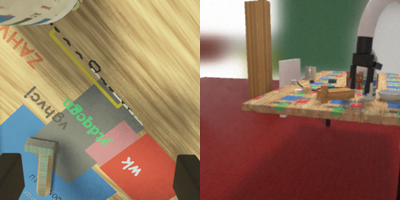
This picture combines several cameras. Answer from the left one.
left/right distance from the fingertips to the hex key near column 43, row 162 Left 3.7 centimetres
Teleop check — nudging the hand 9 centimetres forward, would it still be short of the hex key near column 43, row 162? No
